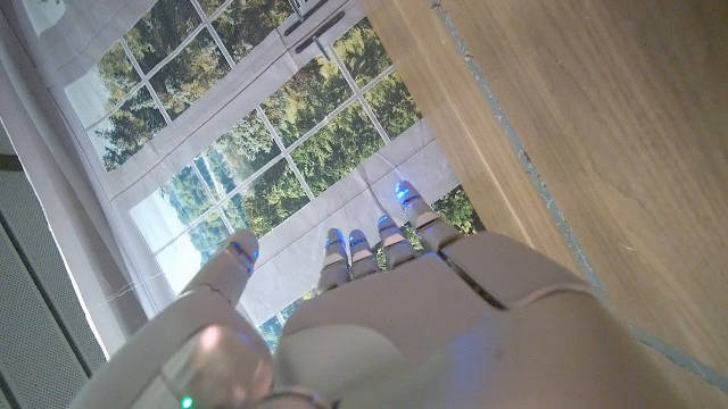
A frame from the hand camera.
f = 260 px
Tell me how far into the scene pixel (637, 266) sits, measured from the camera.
19.6cm
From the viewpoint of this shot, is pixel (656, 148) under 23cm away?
yes
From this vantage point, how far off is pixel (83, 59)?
62.1cm
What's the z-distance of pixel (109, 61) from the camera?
61.2cm
